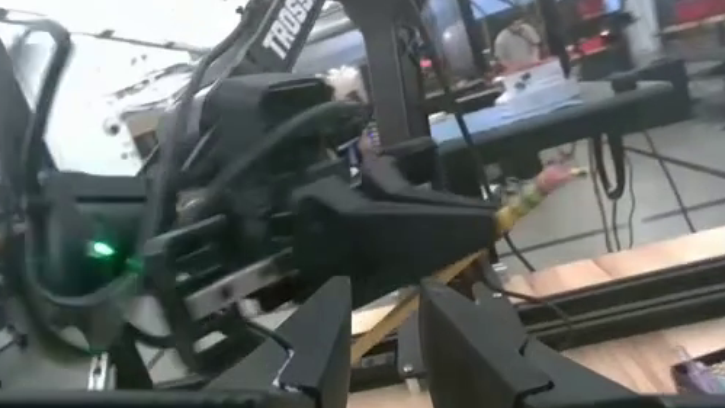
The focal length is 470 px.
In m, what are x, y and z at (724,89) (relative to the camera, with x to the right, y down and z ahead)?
(2.895, -0.918, 3.912)

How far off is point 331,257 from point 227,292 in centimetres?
4.5

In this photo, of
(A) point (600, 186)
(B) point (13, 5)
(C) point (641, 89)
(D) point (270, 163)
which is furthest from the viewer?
(B) point (13, 5)

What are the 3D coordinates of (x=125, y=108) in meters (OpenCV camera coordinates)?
(-1.880, -0.760, 3.654)

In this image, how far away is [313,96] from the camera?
239 mm

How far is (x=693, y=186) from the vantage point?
298.4cm

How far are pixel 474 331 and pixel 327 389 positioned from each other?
0.027 metres

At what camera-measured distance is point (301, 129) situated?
0.755ft

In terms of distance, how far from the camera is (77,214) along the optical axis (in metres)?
0.236

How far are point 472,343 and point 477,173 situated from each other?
0.829m

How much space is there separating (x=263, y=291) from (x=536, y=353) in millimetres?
140

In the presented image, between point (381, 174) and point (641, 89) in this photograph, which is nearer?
point (381, 174)

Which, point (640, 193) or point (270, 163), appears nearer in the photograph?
point (270, 163)

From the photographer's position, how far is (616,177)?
1.225m

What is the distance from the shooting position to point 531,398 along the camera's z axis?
0.191 ft

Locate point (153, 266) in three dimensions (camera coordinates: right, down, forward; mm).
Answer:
(-73, 22, 161)

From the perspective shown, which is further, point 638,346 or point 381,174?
point 638,346

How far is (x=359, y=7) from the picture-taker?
0.435m

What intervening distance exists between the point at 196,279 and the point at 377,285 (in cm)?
7.2

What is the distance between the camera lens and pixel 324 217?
0.638ft

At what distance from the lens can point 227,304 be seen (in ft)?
0.578

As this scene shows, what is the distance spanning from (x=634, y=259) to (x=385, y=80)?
37.5 cm

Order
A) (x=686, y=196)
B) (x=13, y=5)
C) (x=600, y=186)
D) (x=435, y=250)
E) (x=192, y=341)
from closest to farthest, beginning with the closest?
(x=192, y=341) → (x=435, y=250) → (x=600, y=186) → (x=686, y=196) → (x=13, y=5)
